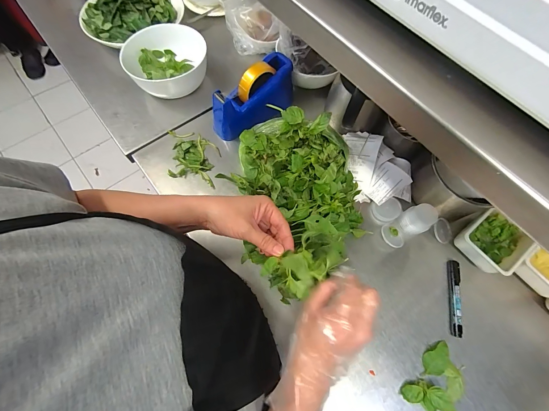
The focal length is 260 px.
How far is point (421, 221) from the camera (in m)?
0.494
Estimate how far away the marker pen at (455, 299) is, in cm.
48.2
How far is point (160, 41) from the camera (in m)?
0.584
